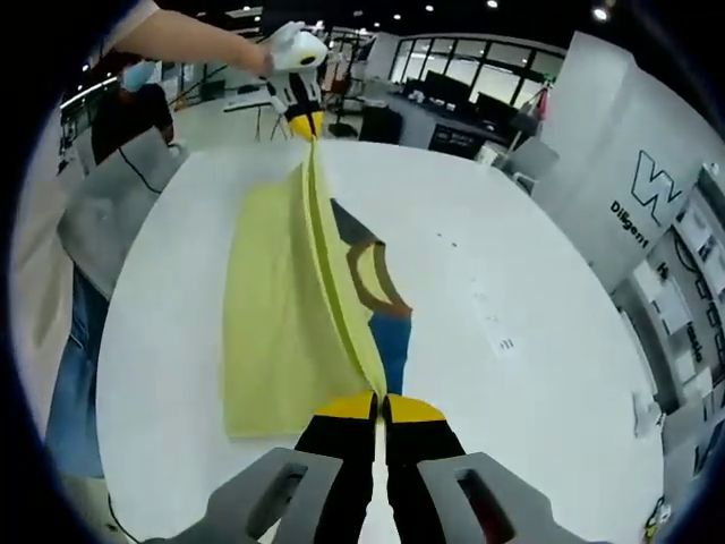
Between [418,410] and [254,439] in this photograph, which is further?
[254,439]

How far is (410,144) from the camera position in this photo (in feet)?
7.016

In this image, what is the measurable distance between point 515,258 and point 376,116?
258.2 centimetres

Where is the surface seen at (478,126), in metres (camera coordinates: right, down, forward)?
(1.033, -1.585, 1.870)

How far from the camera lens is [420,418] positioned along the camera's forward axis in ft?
0.264

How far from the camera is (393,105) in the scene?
2.204 meters

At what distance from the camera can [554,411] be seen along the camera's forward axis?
0.246 metres

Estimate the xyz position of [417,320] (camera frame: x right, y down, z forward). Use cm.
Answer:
(5.3, 4.6, 30.2)

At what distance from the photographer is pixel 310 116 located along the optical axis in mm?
288

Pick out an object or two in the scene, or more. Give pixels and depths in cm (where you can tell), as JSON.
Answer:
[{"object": "yellow garment", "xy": [283, 296], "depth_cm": 27.0}, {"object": "grey chair", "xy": [107, 215]}, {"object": "blue template", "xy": [390, 333], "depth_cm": 27.6}]

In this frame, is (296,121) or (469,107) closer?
(296,121)

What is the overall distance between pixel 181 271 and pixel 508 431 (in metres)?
0.488

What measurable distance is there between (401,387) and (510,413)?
15.5 cm

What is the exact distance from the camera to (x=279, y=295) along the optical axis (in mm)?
270

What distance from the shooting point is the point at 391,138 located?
2340 mm

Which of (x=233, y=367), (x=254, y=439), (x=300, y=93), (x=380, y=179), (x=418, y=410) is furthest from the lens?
(x=380, y=179)

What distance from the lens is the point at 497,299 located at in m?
0.360

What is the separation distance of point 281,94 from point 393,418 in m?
0.397
